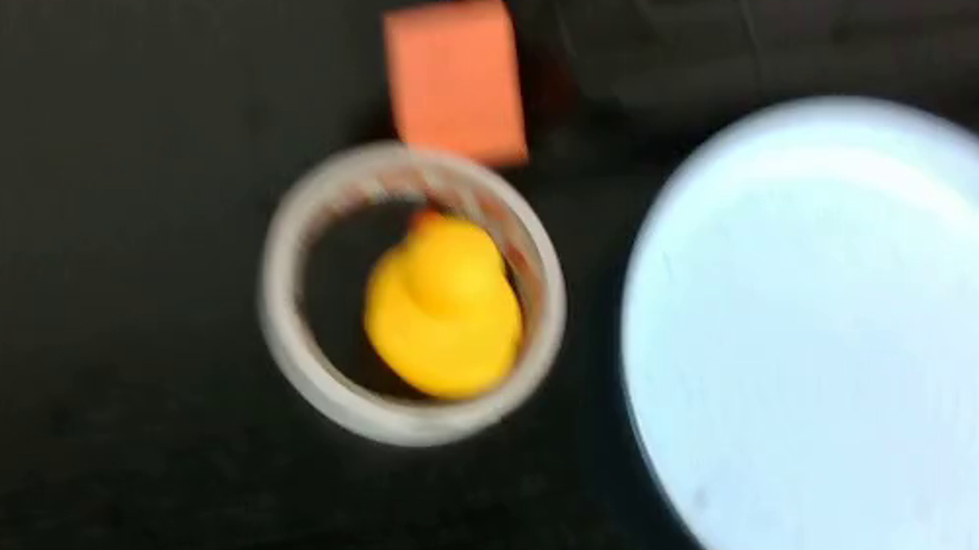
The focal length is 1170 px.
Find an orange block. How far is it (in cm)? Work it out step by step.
Position in the image: (451, 51)
Opposite edges: (390, 91), (516, 77)
Span in the image = √((516 - 390)² + (91 - 77)²) = 127 px
Real span ≈ 4.1 cm
Distance = focal length × real span / span in the image = 1170 × 4.1 / 127 = 37.8 cm
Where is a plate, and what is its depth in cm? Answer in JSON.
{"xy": [818, 299], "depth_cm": 43.3}
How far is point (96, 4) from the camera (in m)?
0.409
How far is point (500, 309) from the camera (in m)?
0.385
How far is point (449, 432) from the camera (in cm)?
38.0
